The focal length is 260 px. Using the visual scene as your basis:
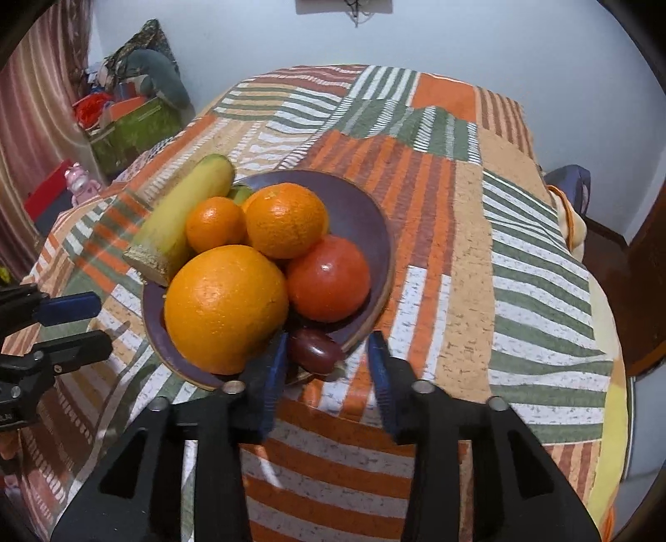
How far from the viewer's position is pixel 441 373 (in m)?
0.124

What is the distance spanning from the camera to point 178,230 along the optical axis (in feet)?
0.416

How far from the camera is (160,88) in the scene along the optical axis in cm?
91.6

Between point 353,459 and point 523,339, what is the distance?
0.130m

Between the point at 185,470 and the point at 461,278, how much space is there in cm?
21.3

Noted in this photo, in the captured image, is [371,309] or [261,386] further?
[371,309]

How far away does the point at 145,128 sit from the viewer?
0.975 m

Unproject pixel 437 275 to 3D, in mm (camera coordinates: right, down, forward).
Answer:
(77, -1, 165)

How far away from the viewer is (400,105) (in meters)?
0.319

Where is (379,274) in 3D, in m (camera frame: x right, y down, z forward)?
(0.032, -0.001, 0.151)

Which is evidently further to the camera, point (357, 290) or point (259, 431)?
point (357, 290)

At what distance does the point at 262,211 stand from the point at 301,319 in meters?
0.067

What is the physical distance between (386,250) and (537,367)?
0.428 feet

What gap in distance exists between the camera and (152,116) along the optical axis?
0.987 meters

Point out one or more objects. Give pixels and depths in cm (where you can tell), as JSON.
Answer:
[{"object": "purple plate", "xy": [366, 209], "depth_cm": 18.4}, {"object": "curtain", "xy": [45, 90]}]

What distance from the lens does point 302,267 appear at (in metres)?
0.125

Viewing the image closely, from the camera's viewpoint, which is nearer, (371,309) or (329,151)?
(371,309)

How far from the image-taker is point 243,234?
0.131 meters
